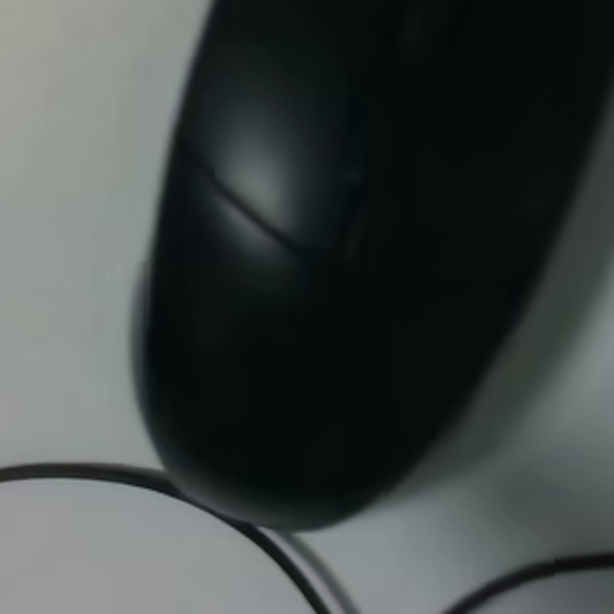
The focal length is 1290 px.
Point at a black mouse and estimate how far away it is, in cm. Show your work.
Location: (404, 71)
Endpoints: (183, 100), (556, 224)
Apparent size = √((556 − 183)² + (224 − 100)²) = 393 px
Actual size ≈ 5.6 cm
Depth = focal length × actual size ÷ apparent size = 1290 × 5.6 ÷ 393 = 18.4 cm
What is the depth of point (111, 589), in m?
0.236
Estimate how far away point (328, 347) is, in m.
0.181
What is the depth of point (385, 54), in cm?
17.6
